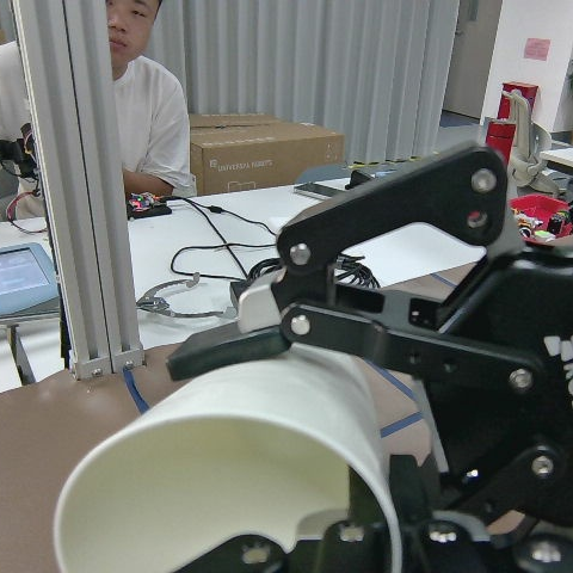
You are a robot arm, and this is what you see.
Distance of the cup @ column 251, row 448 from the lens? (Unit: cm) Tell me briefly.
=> Approximately 19.8 cm.
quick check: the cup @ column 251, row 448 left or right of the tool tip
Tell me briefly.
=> Looks like left.
